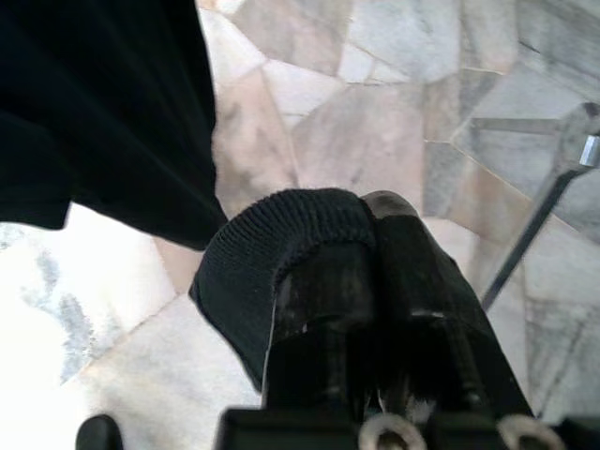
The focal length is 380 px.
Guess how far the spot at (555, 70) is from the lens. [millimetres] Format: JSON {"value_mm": 881}
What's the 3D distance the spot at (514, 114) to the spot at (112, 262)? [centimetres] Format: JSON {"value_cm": 91.3}
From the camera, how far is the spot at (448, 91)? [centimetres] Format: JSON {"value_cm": 86.8}
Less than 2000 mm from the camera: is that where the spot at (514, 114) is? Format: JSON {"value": true}
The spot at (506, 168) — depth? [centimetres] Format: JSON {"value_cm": 81.5}
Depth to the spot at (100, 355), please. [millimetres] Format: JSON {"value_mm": 672}
